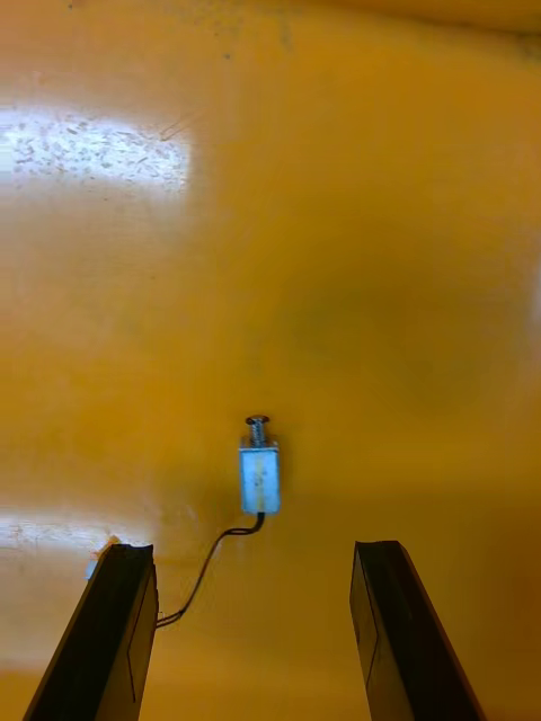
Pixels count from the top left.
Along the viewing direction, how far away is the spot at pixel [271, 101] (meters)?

Its depth is about 0.114 m.

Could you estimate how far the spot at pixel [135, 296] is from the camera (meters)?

Maybe 0.125 m.

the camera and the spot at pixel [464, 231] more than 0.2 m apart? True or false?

False.

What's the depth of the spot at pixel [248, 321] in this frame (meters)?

The camera is 0.127 m from the spot at pixel [248, 321].

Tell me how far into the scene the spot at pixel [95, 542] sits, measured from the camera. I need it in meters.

Estimated at 0.141 m.

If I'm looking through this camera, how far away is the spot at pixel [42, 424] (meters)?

Approximately 0.132 m.

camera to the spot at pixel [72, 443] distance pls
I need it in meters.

It's about 0.134 m away.

